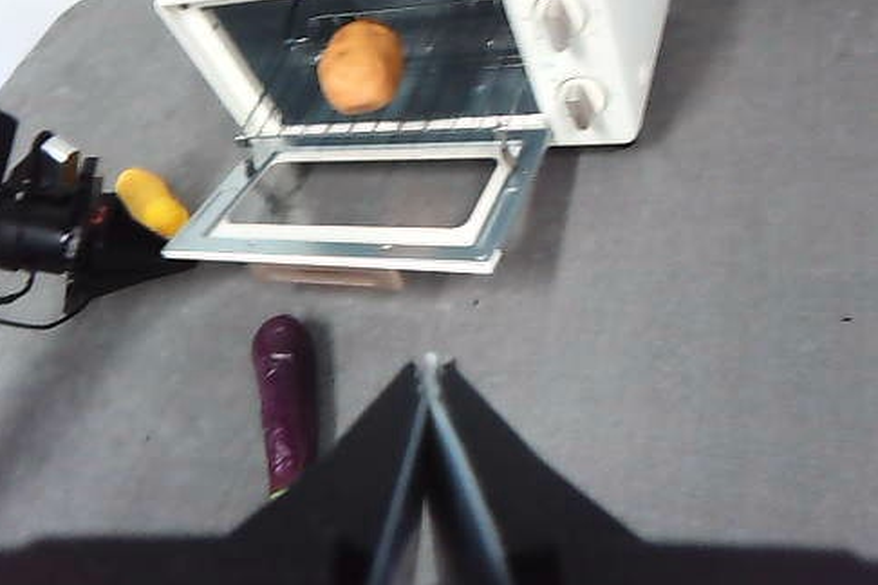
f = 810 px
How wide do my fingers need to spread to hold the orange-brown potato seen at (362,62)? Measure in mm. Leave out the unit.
64
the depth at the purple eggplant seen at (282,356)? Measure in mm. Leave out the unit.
591
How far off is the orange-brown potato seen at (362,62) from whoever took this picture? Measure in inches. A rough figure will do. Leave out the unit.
25
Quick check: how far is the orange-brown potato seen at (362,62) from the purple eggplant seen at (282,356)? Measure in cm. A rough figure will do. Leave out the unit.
23
